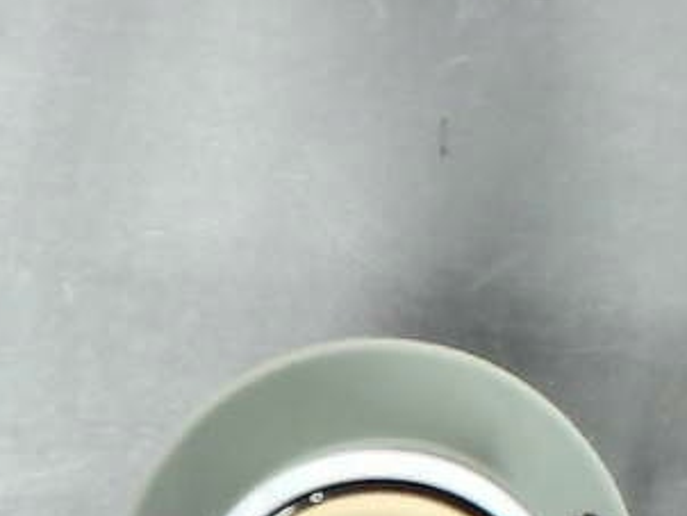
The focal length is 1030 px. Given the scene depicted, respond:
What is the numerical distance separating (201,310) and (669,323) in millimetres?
182

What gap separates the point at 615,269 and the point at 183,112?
18.1 cm

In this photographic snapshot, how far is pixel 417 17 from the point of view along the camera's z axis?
1.381 ft

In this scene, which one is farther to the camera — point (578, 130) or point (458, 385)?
point (578, 130)

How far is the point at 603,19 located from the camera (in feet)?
1.378

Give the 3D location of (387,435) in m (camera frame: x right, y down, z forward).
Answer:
(0.005, 0.021, 0.119)

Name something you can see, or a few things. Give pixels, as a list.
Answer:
- glass lid [317, 107]

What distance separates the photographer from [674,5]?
1.380 feet

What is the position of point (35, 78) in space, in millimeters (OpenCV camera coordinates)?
(-121, -70, 417)

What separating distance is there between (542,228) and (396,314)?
67 mm

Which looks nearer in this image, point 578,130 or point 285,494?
point 285,494

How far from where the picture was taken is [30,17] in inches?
16.61

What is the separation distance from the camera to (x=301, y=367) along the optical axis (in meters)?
0.133

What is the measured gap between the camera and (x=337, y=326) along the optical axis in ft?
1.307

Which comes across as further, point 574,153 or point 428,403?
point 574,153

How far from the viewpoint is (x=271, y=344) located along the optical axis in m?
0.397

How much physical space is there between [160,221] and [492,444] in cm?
30.2

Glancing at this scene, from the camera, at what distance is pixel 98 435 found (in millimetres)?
391
